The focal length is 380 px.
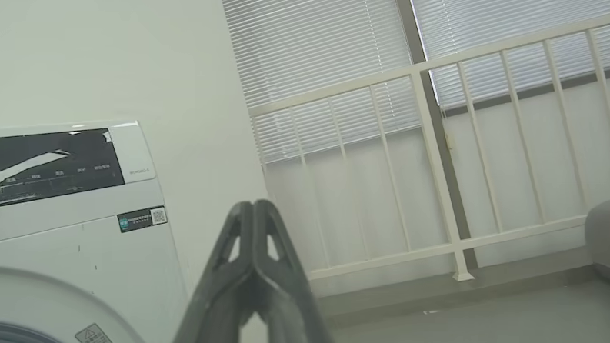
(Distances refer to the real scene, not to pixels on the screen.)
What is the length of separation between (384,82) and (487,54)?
0.465 meters

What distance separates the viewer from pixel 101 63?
3.322 feet

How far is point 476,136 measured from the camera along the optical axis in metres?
1.845

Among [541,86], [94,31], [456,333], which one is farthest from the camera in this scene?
[541,86]

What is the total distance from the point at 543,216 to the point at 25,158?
6.619 feet

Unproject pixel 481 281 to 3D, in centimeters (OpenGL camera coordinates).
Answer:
(79.2, -50.3, -177.3)

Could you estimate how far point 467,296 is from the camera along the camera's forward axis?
174.5cm

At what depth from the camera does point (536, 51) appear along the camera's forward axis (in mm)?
1812

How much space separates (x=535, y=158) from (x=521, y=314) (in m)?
0.720

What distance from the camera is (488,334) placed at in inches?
55.88

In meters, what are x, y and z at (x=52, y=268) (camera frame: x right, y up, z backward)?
(-0.297, -0.114, -0.403)

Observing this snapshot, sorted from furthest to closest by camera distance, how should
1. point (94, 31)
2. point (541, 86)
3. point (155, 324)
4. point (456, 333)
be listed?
point (541, 86), point (456, 333), point (94, 31), point (155, 324)

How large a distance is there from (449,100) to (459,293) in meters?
0.887

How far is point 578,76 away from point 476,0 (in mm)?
564

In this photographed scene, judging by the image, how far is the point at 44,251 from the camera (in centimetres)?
40.1

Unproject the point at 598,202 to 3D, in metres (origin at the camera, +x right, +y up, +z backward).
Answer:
(1.301, -0.141, -1.791)

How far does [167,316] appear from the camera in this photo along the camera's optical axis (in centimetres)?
48.1

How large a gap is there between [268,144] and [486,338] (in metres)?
1.254

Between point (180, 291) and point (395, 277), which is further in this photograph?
point (395, 277)

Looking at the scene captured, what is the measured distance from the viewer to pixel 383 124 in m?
1.889

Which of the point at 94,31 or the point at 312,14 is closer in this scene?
the point at 94,31

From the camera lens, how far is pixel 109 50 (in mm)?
1036

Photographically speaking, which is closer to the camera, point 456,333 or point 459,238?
point 456,333
